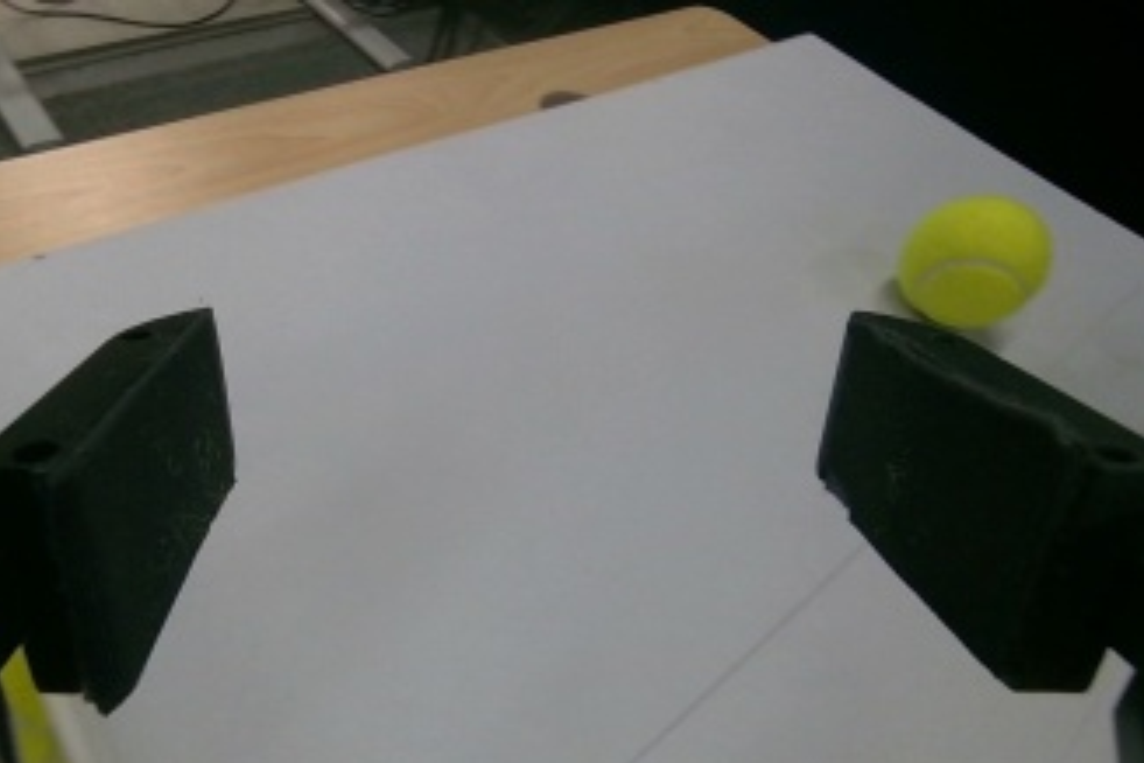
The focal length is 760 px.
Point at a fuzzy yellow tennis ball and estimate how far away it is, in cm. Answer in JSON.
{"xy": [977, 253], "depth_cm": 36.4}
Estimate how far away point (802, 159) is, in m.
0.492
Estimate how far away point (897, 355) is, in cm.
8.7
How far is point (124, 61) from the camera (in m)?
1.666
